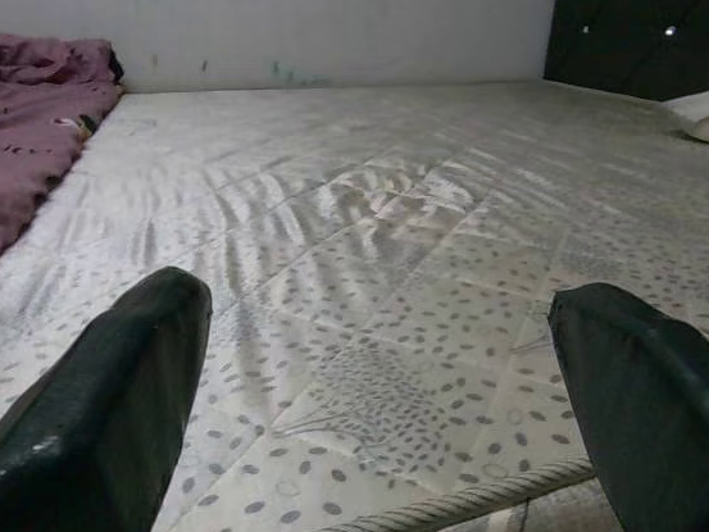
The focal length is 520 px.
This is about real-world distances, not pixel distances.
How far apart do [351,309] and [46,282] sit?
9.79 inches

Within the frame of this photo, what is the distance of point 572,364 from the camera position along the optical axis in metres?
0.097

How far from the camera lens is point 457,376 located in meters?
0.315

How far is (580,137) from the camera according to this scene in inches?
37.32

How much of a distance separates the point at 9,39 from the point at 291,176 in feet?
3.060

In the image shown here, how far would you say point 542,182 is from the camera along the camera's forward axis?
2.227ft

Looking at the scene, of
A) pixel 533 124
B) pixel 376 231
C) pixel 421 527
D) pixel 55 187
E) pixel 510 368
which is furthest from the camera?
pixel 533 124

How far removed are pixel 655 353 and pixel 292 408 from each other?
9.33 inches

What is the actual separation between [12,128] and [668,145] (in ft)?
3.536

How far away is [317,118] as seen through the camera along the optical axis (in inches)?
41.41

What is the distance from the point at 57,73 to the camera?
117.0 cm

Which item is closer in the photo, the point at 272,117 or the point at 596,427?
the point at 596,427

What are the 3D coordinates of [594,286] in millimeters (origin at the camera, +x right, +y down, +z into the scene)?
(44, 4, 97)

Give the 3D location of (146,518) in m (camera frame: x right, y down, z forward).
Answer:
(-0.029, 0.035, 0.071)

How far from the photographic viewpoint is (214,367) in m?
0.320

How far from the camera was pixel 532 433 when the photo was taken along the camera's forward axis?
0.272 m

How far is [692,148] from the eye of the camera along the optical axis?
0.898 metres

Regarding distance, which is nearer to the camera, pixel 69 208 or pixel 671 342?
pixel 671 342

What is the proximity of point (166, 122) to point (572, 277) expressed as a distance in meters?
0.836

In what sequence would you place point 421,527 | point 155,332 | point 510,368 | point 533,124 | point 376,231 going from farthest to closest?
point 533,124
point 376,231
point 510,368
point 421,527
point 155,332

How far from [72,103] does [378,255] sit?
2.675ft

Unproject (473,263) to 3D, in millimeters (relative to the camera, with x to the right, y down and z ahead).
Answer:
(103, -2, 456)

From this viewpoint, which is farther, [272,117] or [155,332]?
[272,117]
